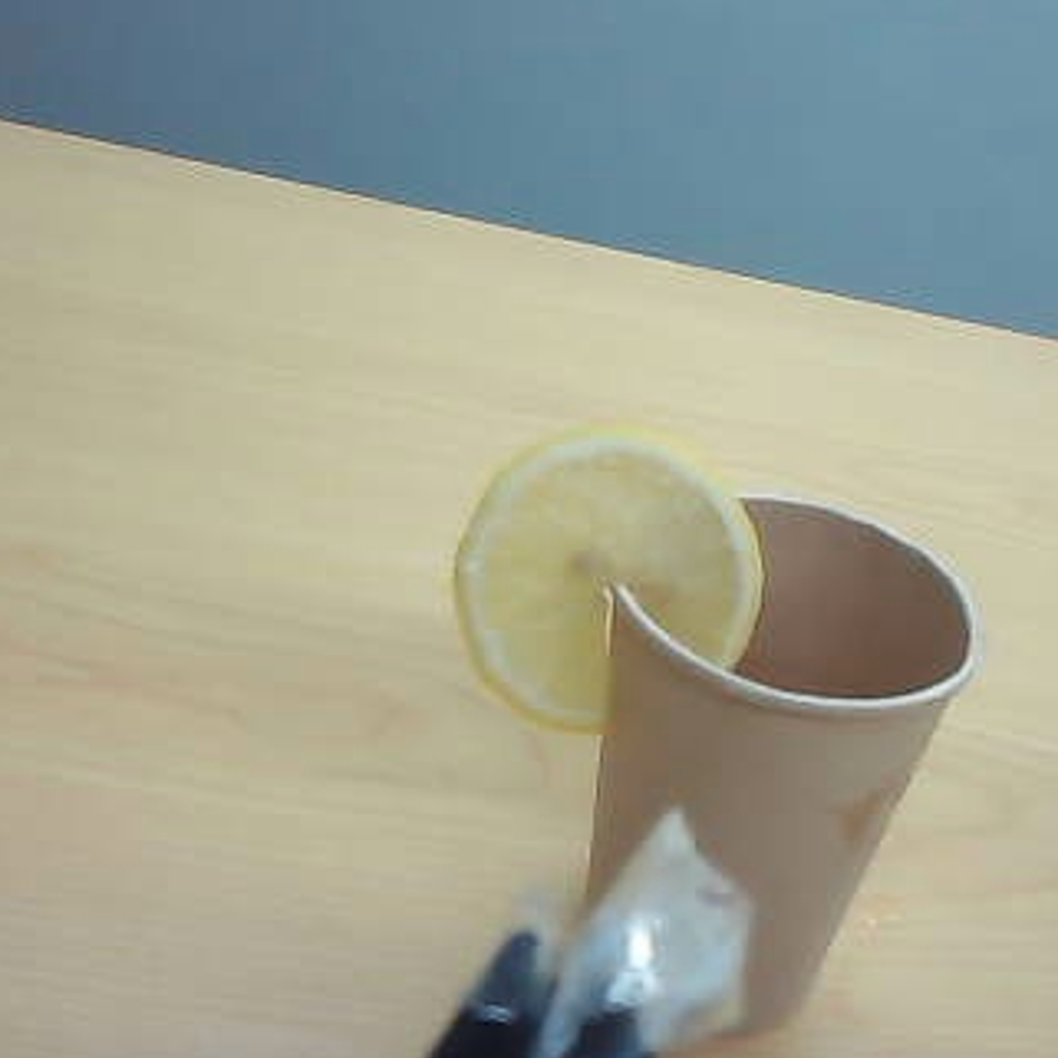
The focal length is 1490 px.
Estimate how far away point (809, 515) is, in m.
0.324
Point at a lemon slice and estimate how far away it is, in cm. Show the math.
Pixel: (598, 509)
Endpoints: (465, 639), (739, 502)
Apparent size = sqrt((739 - 465)^2 + (639 - 502)^2) = 306 px
True size ≈ 5.9 cm
Distance from the camera = focal length * true size / apparent size = 1490 * 5.9 / 306 = 28.7 cm
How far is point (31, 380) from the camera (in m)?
0.490
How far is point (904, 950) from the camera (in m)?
0.341
